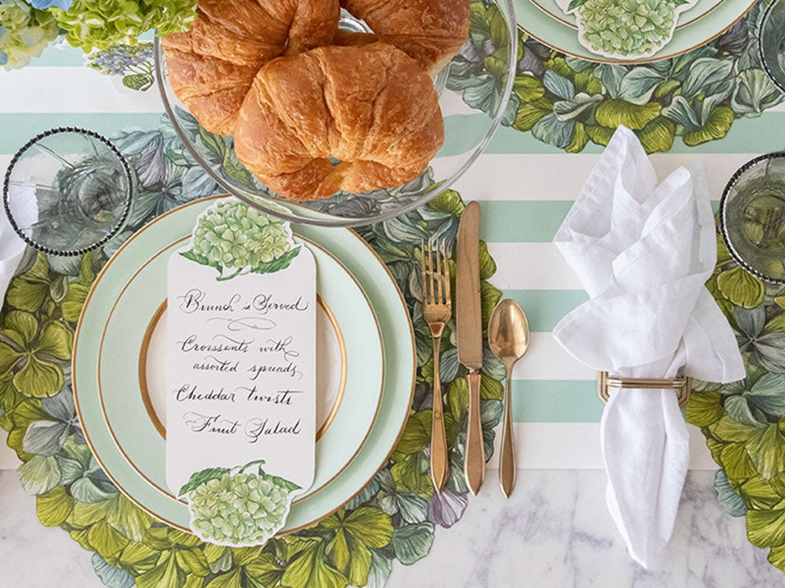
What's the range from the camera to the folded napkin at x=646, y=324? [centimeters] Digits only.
96.7
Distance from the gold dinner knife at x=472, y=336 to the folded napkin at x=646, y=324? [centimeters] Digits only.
13.1
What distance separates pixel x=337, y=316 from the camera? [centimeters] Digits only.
100.2
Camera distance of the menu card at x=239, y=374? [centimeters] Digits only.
99.6
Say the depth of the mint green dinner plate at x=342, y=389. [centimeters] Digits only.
99.7
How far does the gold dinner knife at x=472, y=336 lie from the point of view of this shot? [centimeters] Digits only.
99.3
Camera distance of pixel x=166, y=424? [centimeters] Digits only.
99.6
